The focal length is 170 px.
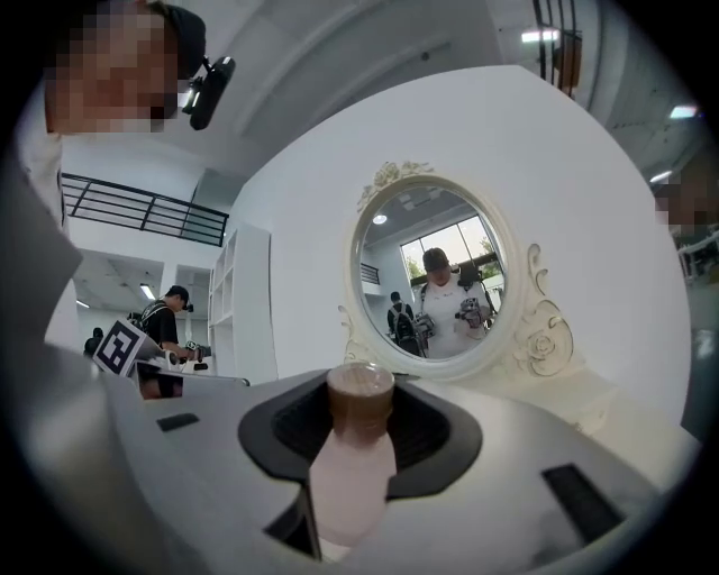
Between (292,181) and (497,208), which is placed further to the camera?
(292,181)

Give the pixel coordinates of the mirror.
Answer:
(433, 275)

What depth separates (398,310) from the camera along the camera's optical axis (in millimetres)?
513

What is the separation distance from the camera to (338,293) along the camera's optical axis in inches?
26.76

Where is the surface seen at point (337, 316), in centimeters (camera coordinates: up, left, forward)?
(-12.3, 9.1, 67.4)

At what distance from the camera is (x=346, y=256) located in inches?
23.81

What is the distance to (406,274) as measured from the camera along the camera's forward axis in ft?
1.697

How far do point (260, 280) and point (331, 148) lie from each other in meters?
0.951

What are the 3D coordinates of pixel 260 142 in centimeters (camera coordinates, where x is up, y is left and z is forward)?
(344.2, 239.0, 295.6)

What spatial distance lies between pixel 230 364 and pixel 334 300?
4.335ft

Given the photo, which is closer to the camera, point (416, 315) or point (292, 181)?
point (416, 315)

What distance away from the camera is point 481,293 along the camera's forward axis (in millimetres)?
380

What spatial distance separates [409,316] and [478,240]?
0.289m

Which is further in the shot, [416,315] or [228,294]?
[228,294]

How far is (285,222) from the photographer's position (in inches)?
41.43

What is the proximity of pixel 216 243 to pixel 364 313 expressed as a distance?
11.710 feet

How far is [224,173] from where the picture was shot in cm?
306.7

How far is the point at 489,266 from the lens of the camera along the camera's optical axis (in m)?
0.372
